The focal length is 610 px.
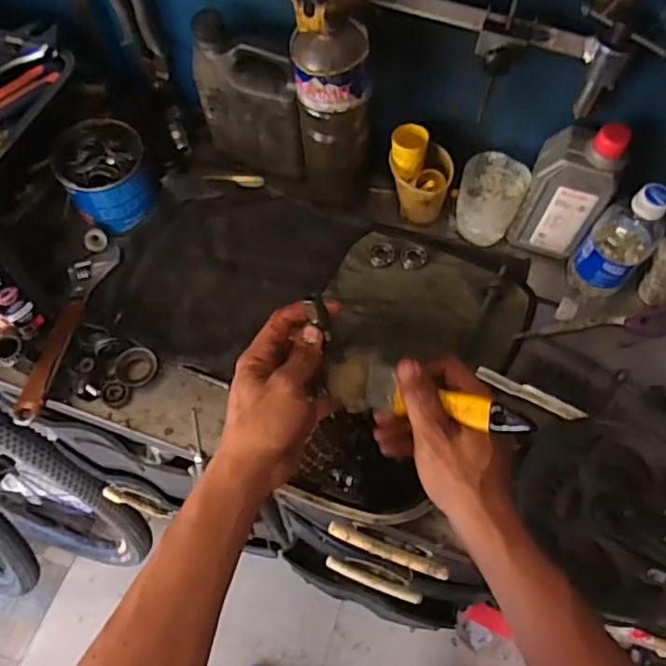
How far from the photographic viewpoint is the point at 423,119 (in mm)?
682

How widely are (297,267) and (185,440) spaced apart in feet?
0.789

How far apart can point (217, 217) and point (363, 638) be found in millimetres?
998

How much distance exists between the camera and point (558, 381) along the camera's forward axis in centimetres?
65.1

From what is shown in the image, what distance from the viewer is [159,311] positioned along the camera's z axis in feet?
2.327

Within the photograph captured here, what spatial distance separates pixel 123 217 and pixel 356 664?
105.6cm

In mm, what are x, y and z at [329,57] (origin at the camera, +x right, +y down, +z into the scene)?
(-3, -254, 564)

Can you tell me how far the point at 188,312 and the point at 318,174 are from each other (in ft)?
0.706

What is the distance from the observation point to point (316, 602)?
1.335 metres

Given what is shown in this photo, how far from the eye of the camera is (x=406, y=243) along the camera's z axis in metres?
0.728

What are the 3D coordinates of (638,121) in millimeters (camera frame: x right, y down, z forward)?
(297, -205, 593)

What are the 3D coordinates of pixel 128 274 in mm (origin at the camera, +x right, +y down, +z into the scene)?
(-243, -69, 724)

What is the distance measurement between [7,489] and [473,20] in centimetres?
121.9

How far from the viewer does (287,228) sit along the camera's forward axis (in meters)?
0.742

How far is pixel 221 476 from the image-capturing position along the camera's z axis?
0.420 m

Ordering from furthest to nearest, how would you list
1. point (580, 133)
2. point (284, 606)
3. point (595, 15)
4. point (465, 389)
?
point (284, 606) → point (580, 133) → point (595, 15) → point (465, 389)

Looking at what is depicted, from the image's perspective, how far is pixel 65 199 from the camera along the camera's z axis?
2.499ft

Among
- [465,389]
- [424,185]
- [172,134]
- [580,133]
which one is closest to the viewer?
[465,389]

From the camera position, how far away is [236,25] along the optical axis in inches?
26.02

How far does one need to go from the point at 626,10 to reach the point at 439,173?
0.232 metres

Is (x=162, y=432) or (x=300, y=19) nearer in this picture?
(x=300, y=19)
